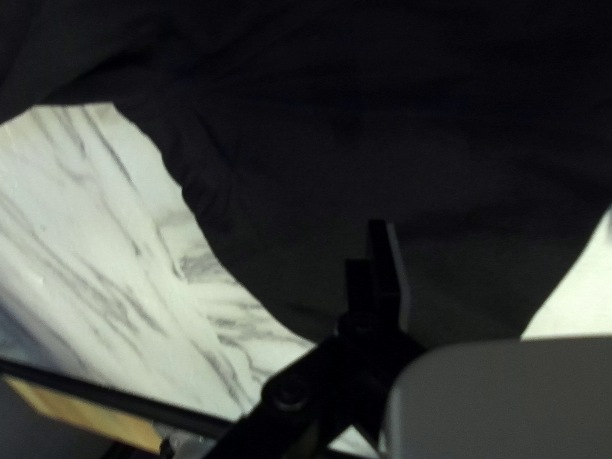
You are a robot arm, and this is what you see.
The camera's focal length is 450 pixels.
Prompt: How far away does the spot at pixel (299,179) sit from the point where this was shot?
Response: The spot at pixel (299,179) sits about 7.9in away.

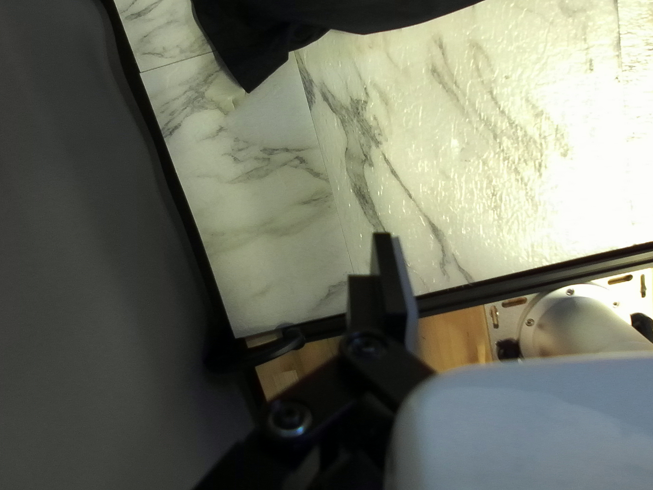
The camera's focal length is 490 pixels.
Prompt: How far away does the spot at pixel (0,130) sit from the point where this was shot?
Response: The spot at pixel (0,130) sits about 13.2in away.

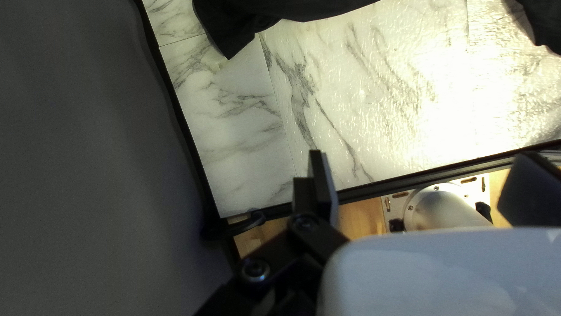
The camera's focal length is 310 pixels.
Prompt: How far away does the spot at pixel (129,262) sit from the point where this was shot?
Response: The spot at pixel (129,262) sits about 14.5in away.

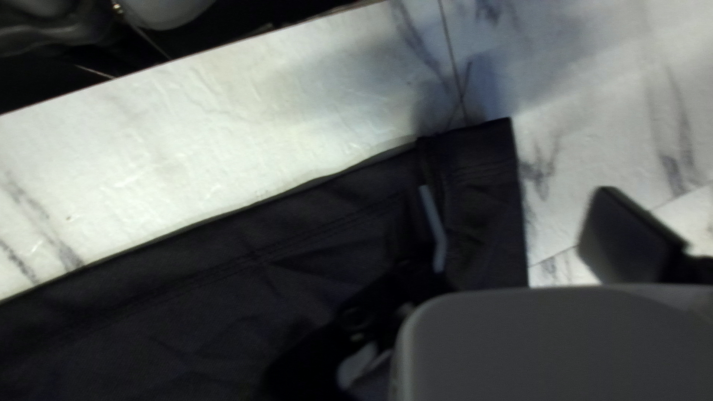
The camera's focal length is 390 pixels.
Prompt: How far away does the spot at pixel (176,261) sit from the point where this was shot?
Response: The spot at pixel (176,261) sits about 6.5in away.

